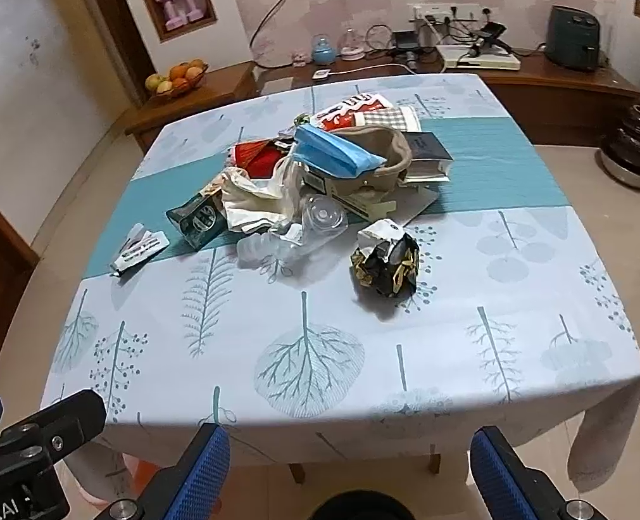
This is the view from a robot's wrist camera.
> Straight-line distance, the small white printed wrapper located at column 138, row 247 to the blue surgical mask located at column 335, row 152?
28.6 cm
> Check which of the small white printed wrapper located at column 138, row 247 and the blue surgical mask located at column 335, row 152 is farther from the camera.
the small white printed wrapper
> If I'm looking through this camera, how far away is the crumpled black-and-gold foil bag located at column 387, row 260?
33.0 cm
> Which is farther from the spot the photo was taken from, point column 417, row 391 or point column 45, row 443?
point column 417, row 391
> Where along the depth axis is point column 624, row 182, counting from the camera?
135.5 cm
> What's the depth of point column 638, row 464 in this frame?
65.2 cm
